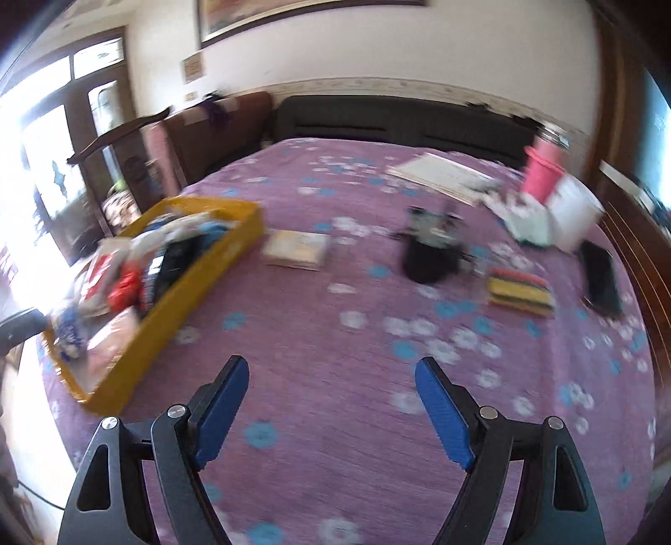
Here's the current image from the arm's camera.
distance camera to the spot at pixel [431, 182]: 0.438m.
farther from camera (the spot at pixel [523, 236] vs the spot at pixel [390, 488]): The spot at pixel [523, 236].
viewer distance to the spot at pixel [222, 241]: 0.263m.
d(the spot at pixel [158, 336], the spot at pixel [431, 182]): 0.496m.
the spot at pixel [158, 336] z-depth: 0.202m.
